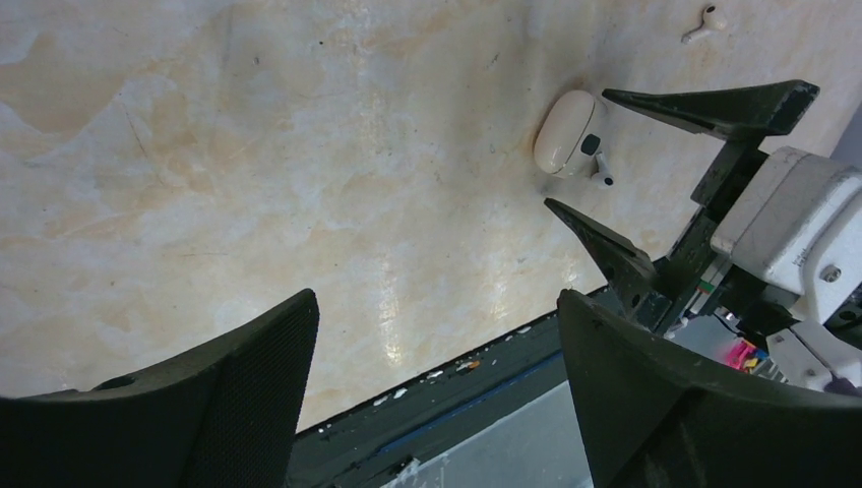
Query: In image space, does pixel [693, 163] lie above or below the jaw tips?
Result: above
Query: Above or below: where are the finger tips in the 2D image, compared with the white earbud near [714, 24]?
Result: below
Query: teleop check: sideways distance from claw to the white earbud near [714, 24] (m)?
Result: 0.196 meters to the right
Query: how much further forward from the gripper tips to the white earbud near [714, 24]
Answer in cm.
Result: 23.7 centimeters
